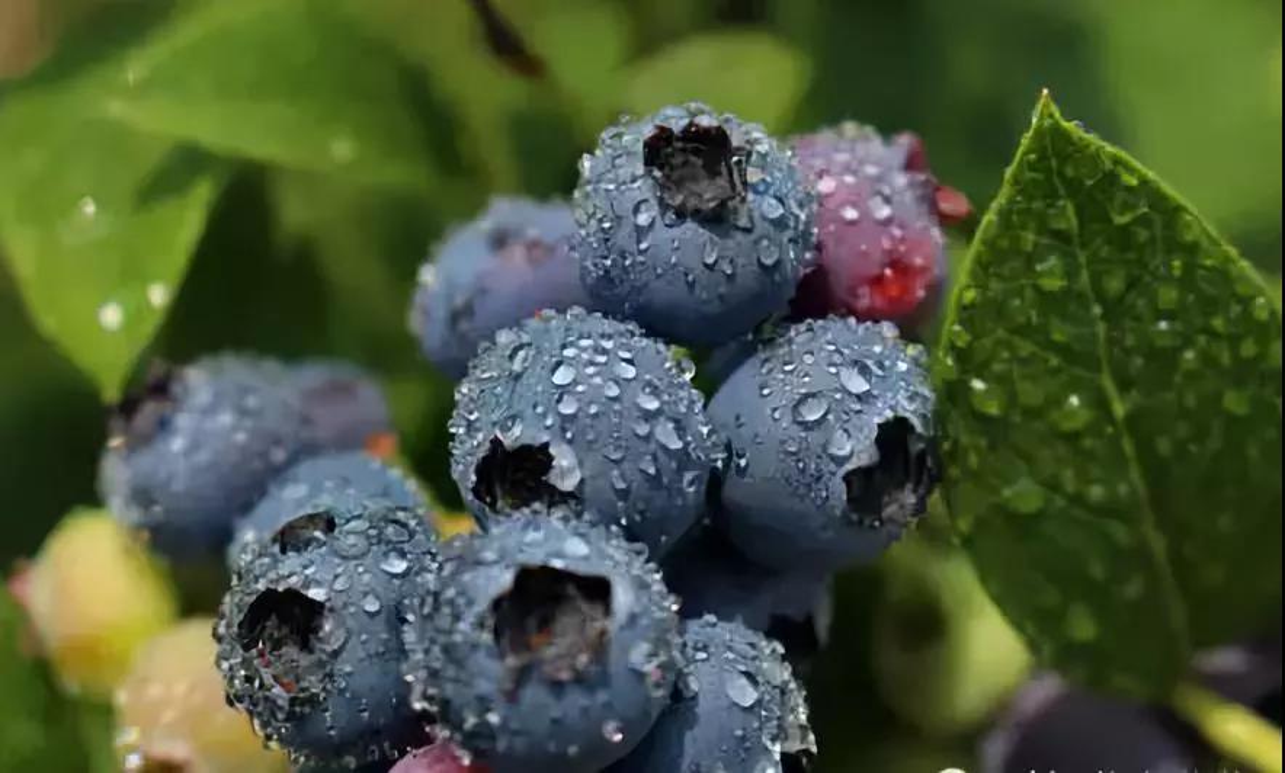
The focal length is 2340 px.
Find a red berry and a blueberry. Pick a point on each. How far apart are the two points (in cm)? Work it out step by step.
Red berry: pixel (874, 225), depth ≈ 13.8 cm
Blueberry: pixel (585, 427), depth ≈ 12.4 cm
Gap across the image ≈ 2.0 cm
Depth gap = 13.8 − 12.4 = 1.4 cm
Distance = √(gap across the image² + depth gap²) = √(2.0² + 1.4²) = 2.4 cm
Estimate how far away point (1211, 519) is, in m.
0.155
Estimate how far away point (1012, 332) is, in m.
0.139
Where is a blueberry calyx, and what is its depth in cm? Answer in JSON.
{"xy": [553, 622], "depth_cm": 11.8}
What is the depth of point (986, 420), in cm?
14.2
